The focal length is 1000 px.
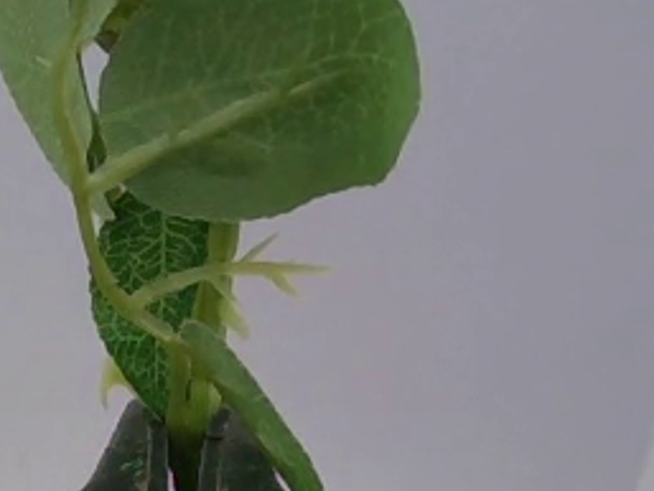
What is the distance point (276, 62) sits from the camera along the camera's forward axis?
107 mm

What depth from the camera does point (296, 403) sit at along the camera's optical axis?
21.72 inches

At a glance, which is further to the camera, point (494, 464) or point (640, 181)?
point (494, 464)

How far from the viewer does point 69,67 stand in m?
0.111

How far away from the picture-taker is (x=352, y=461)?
58.0 centimetres

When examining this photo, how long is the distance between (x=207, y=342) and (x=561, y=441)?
0.529m

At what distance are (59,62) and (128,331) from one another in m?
0.033

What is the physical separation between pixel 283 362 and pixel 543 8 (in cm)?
22.0

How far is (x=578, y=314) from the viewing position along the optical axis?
0.574 meters

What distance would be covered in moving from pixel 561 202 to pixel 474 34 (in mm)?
108

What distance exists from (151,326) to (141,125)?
0.99 inches

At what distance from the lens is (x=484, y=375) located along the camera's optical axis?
576mm

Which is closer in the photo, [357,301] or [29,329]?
[29,329]

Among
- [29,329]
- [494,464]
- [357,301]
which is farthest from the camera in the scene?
[494,464]

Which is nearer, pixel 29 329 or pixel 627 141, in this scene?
pixel 29 329

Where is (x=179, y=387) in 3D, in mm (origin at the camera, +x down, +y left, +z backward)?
(18, 19, -124)

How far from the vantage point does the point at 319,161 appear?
112 millimetres

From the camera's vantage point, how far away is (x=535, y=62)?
0.500m

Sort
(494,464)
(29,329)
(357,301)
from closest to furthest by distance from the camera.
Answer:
(29,329)
(357,301)
(494,464)

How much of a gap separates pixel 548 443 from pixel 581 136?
7.77 inches

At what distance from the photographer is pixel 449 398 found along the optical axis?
0.577 m

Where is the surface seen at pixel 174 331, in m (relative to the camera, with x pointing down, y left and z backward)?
(0.011, 0.019, -0.121)

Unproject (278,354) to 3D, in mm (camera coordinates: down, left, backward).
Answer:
(59, 27, -533)
